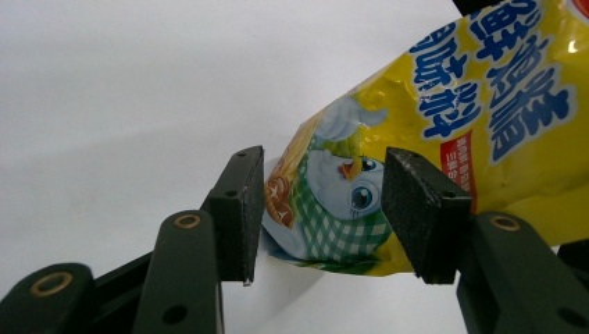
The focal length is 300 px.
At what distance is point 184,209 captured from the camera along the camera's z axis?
0.538 ft

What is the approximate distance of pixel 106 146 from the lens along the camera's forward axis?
0.155 meters

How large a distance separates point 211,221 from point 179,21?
0.635 feet

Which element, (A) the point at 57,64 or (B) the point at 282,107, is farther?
(B) the point at 282,107

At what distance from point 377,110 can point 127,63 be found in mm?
149

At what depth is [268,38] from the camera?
0.256 metres

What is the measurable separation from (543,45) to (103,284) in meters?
0.131

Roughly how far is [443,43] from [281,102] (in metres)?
0.129

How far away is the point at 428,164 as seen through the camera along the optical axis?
0.284 ft

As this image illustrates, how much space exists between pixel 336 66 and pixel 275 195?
0.610 feet

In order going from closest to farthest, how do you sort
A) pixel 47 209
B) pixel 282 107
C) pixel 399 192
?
pixel 399 192 → pixel 47 209 → pixel 282 107

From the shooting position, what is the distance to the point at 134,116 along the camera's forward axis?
170 mm

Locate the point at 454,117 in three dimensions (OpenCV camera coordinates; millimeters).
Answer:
(58, -18, 109)

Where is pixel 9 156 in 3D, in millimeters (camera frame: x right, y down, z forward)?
(-127, -5, 133)

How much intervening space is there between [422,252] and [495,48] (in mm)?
84

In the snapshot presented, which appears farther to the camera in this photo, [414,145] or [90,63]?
[90,63]

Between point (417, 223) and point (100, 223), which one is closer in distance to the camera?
point (417, 223)

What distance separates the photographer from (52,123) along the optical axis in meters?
0.147

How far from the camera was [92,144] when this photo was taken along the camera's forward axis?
15.3 centimetres

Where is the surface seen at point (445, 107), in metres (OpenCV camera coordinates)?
(0.057, -0.022, 0.114)

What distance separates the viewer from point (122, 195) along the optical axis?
0.151 m

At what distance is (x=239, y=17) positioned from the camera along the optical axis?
9.73 inches

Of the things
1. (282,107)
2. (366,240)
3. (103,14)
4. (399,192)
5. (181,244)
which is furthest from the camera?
(282,107)
